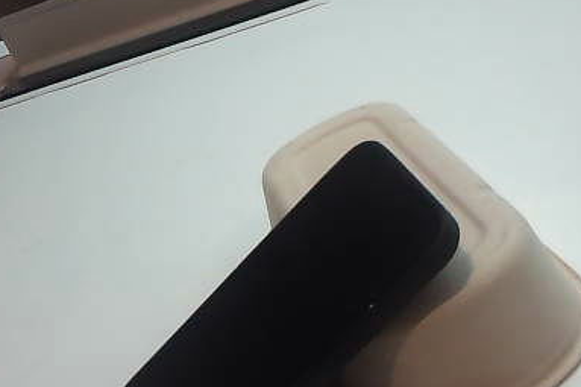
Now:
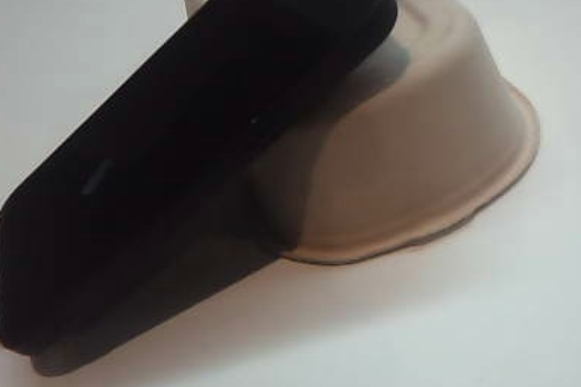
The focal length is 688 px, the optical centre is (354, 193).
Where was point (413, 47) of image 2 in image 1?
[475, 253]
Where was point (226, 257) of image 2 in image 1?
out of view
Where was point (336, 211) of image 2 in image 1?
out of view
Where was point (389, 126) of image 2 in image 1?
[459, 328]
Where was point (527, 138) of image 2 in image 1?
out of view
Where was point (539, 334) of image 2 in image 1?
out of view
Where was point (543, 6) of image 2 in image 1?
out of view
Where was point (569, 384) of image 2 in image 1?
out of view
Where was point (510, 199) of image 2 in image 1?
[575, 382]
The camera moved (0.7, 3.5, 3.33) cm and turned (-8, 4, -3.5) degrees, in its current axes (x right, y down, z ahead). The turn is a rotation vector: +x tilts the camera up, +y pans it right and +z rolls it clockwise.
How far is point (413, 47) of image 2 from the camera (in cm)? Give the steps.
In image 1: (475, 253)
Lens distortion: small
With the camera's turn undone = (475, 253) rotated by (8, -4, 3.5) degrees = (425, 162)
Disparity in y = 162 − 47 = 115 px
Pixels from centre = 162 − 193 = -31 px
Depth = (focal length × move down − pixels from centre × move ahead) / disparity = (688 × 3.5 − (-31) × 3.33) / 115 = (2408 − (-103.23)) / 115 = 2511.23 / 115 = 21.8 cm
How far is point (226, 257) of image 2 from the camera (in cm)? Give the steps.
In image 1: out of view, so can't triangulate
Depth by eye ≈ 24.5 cm
